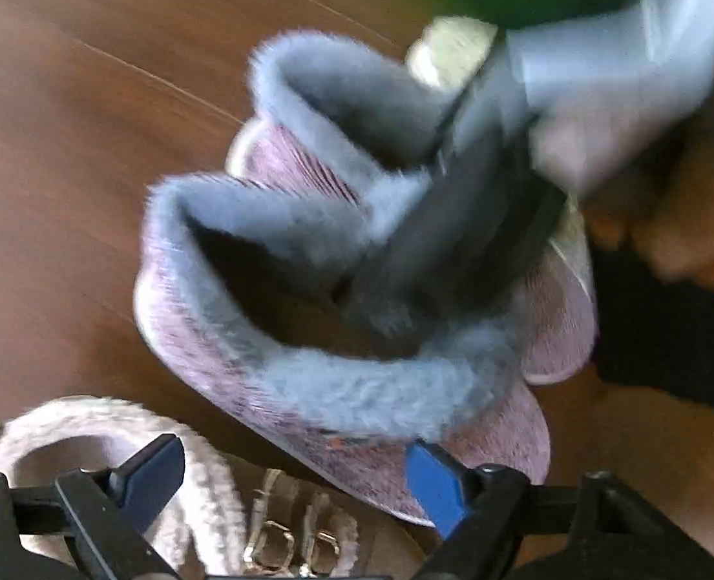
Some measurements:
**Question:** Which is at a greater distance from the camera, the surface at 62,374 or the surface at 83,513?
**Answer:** The surface at 62,374.

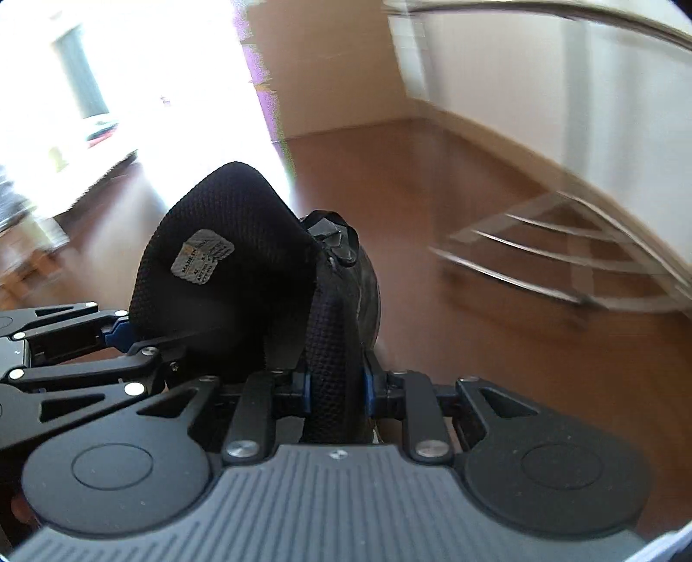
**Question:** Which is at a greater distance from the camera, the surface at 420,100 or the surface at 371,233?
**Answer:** The surface at 420,100.

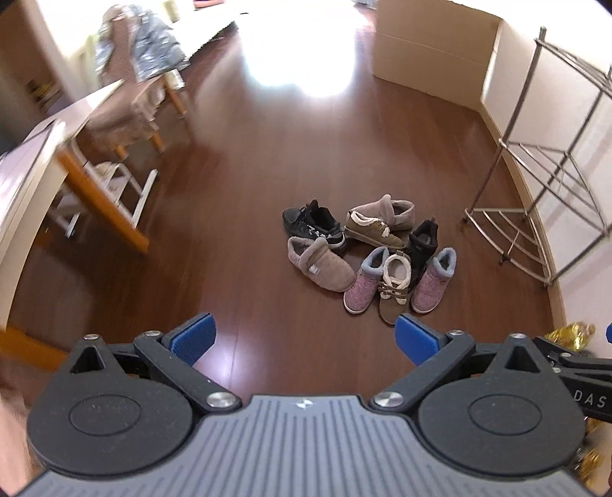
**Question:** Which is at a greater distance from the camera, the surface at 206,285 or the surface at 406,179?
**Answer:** The surface at 406,179.

